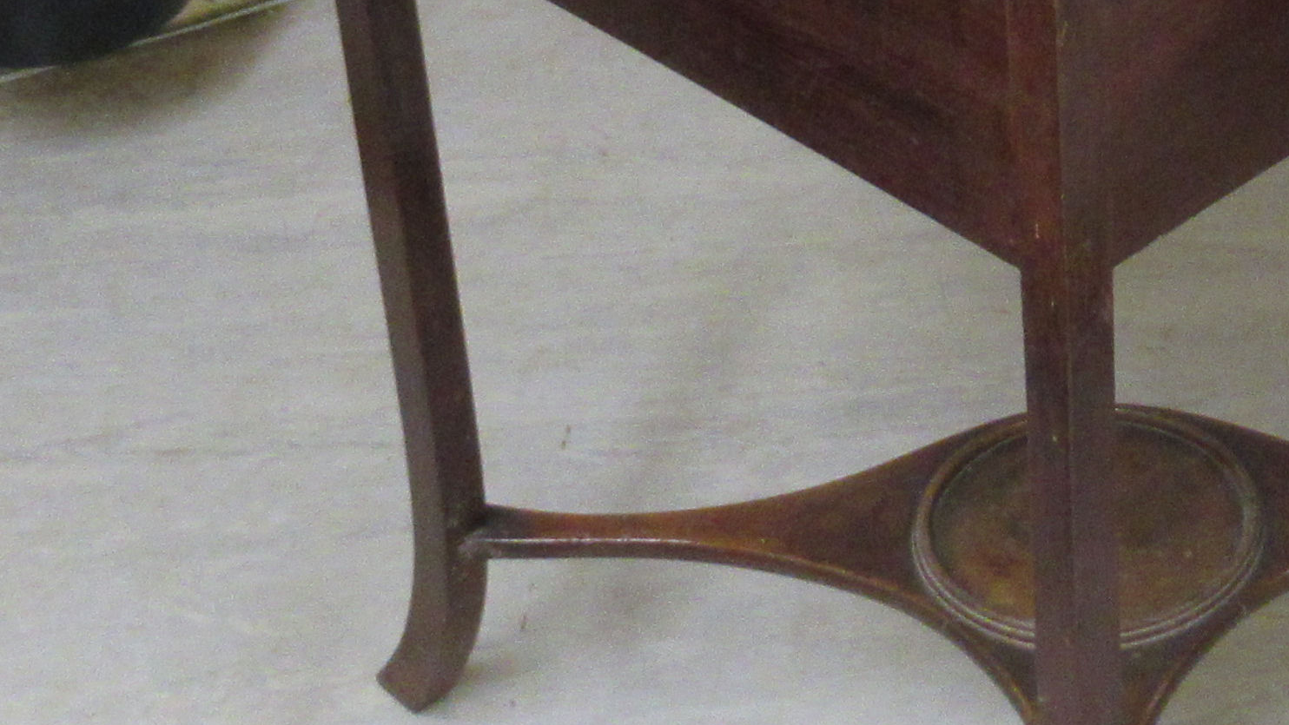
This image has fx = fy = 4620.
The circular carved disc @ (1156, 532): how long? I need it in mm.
148 millimetres
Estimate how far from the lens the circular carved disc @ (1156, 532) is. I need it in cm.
196.5 centimetres
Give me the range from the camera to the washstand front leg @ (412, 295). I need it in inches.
77.2 inches
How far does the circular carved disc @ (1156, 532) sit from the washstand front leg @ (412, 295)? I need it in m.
0.332 metres
